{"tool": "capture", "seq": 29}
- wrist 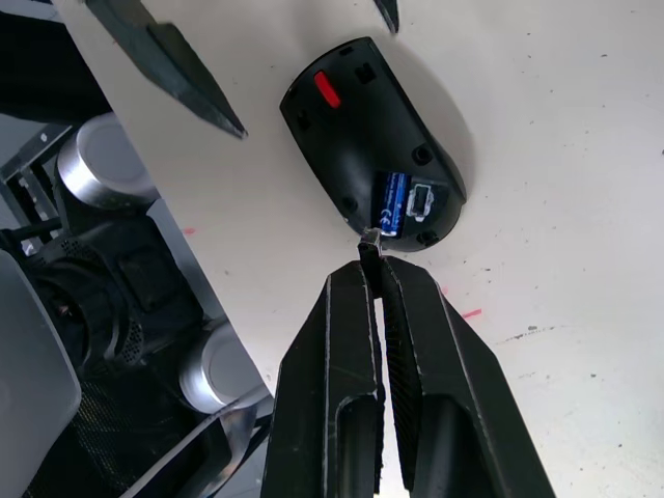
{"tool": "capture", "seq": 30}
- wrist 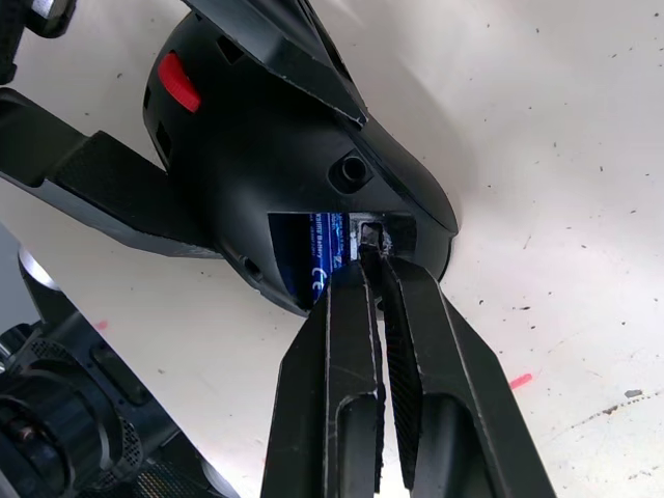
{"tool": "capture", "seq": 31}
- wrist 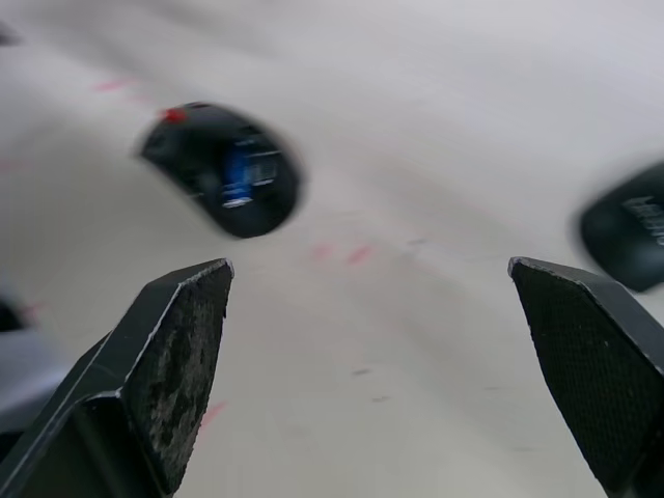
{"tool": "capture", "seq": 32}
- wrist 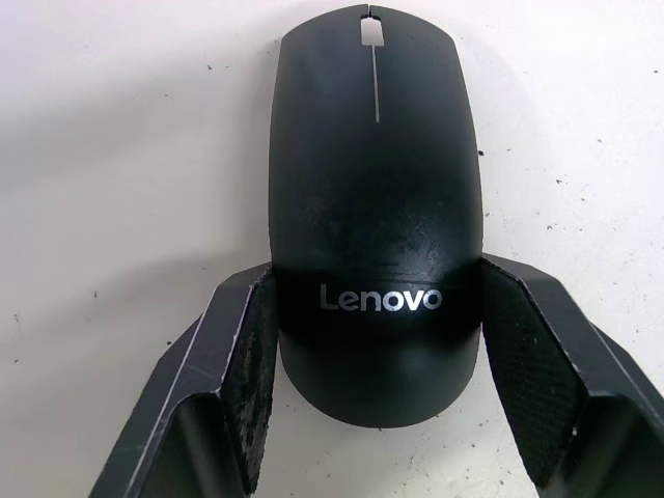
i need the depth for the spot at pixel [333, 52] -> 105 millimetres
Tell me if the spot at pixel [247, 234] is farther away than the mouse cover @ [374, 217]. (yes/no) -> Yes
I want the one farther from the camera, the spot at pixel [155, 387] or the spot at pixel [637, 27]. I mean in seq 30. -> The spot at pixel [155, 387]
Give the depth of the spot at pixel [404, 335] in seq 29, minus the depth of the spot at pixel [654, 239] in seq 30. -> -36 millimetres
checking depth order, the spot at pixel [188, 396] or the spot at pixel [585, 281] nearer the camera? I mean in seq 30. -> The spot at pixel [585, 281]
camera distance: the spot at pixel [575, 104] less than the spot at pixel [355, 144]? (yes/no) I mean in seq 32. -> No
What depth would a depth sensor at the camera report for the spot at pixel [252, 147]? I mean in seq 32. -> 124 millimetres
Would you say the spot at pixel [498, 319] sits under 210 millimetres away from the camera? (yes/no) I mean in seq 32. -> Yes
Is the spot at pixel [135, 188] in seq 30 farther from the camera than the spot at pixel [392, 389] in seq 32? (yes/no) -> Yes
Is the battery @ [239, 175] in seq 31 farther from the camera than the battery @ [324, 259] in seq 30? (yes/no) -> Yes
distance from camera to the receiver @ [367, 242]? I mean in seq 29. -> 97 millimetres
